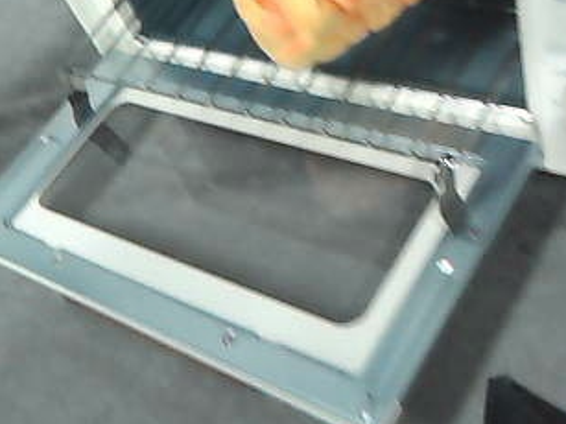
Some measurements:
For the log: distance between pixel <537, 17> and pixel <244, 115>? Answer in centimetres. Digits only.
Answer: 19.5
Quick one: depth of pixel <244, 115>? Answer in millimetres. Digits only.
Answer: 481
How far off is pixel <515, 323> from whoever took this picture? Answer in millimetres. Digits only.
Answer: 393
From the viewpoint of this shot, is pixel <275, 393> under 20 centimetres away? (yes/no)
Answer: No
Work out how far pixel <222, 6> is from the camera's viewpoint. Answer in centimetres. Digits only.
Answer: 55.2
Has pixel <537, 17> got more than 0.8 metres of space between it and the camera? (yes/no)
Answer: No
